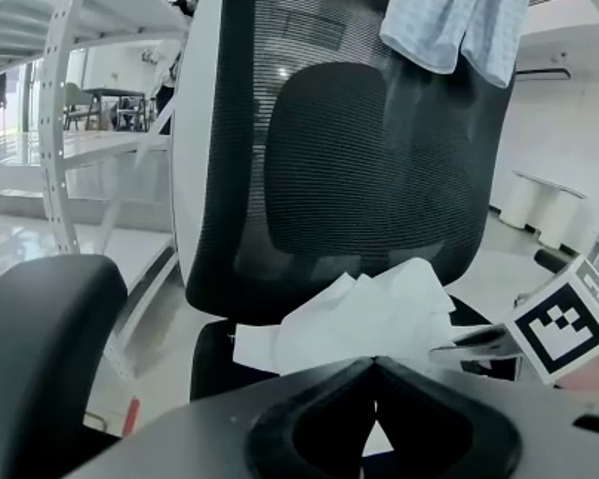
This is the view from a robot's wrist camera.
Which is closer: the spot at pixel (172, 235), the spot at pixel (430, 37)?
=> spot at pixel (430, 37)
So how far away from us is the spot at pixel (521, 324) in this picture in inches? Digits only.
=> 4.0
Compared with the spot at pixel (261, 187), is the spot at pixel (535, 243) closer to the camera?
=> No
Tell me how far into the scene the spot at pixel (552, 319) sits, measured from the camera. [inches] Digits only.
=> 3.2
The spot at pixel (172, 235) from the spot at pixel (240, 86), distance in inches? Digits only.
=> 38.2
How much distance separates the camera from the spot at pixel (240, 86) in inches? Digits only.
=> 8.3
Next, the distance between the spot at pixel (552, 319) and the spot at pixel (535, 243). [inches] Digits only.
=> 104.0
